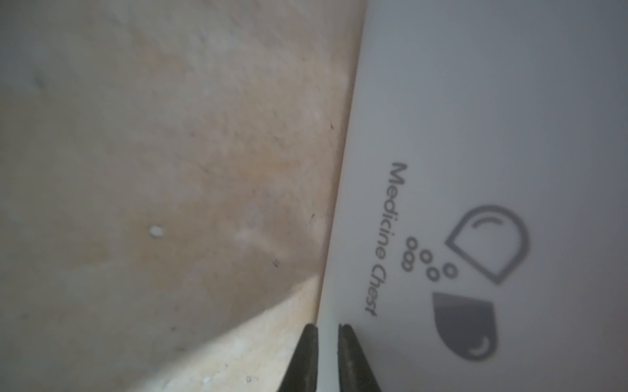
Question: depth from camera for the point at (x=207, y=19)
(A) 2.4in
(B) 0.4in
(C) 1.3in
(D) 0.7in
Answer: A

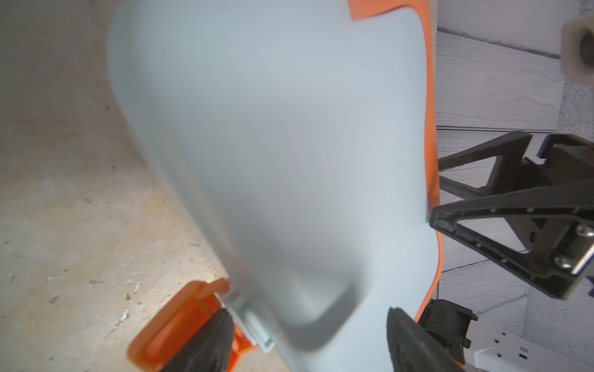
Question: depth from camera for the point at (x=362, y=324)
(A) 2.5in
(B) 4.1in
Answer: B

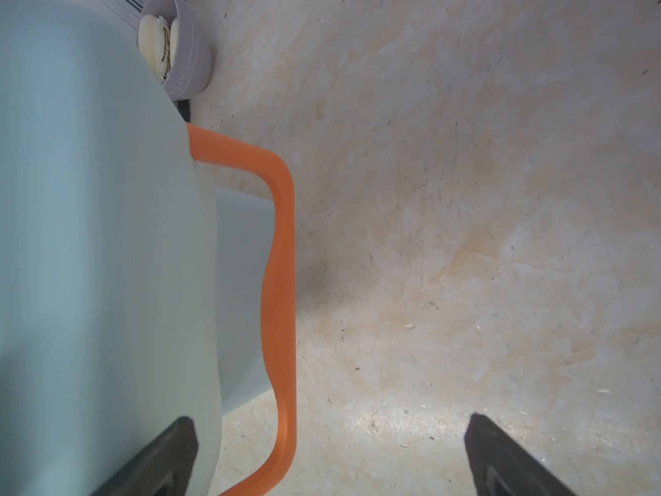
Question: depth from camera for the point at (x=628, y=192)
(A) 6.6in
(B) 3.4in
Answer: A

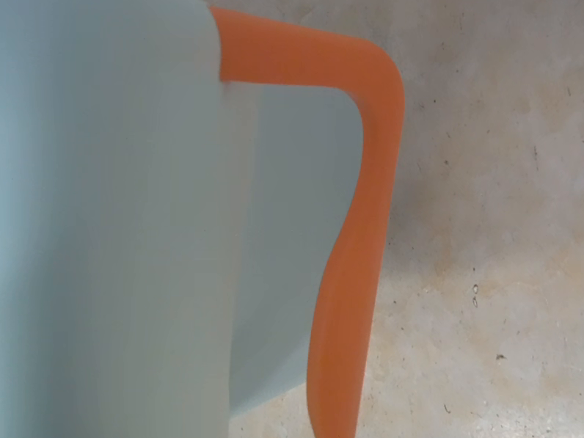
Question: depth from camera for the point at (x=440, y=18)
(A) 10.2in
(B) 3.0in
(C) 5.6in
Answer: A

